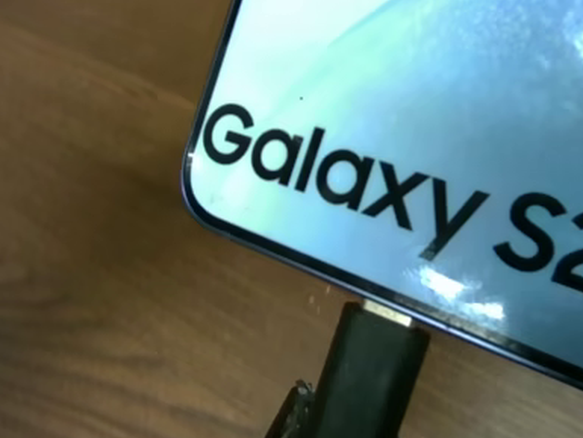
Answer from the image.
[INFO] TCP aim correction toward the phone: Right by 2.1 cm and up by 5.7 cm
